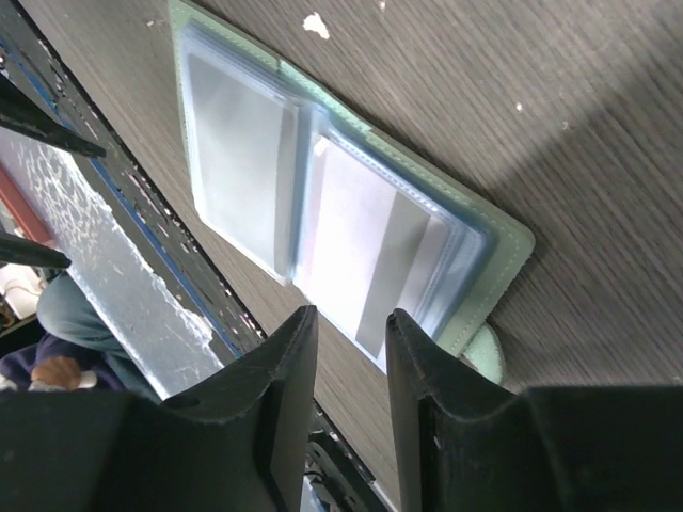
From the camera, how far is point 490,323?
14.9 centimetres

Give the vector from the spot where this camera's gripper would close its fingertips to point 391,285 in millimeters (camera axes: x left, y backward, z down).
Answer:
(-15, -12, -10)

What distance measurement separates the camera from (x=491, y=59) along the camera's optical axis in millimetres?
105

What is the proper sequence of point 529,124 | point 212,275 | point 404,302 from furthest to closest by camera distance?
point 212,275
point 404,302
point 529,124

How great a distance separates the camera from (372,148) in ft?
0.456

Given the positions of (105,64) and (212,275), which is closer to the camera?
(105,64)

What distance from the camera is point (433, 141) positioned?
0.423 ft

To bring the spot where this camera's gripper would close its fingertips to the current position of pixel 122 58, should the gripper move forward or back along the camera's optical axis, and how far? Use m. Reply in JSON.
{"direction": "forward", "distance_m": 0.094}

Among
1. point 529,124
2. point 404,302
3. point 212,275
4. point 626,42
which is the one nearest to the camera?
point 626,42

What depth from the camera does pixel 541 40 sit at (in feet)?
0.313

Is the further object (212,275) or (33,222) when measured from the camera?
(33,222)

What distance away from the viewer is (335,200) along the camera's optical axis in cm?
16.0

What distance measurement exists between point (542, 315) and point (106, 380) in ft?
3.325

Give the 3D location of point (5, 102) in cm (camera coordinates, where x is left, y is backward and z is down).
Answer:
(12.2, -17.1, -5.6)

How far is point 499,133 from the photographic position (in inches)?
4.46

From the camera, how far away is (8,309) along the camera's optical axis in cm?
96.9

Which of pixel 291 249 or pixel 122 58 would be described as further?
pixel 122 58

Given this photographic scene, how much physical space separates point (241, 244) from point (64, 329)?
761 mm

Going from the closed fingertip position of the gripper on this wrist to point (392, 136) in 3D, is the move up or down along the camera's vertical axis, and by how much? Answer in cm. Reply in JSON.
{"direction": "up", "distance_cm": 5.6}

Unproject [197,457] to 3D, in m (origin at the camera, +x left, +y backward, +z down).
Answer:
(0.015, -0.048, 0.021)

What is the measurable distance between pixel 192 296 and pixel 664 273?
31.6 centimetres

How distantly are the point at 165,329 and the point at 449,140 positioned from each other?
41.8cm

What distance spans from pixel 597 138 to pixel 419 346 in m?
0.060

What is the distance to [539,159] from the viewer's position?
109mm

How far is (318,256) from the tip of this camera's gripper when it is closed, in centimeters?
4.4

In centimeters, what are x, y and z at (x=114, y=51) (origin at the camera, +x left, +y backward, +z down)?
(11.8, -24.6, -10.7)

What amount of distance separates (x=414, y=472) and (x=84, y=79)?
0.318 metres
